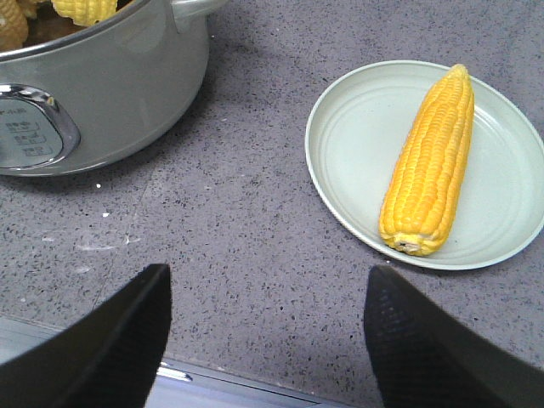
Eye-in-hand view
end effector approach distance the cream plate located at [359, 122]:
26.8cm.
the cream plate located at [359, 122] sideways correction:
Right 8.0cm.
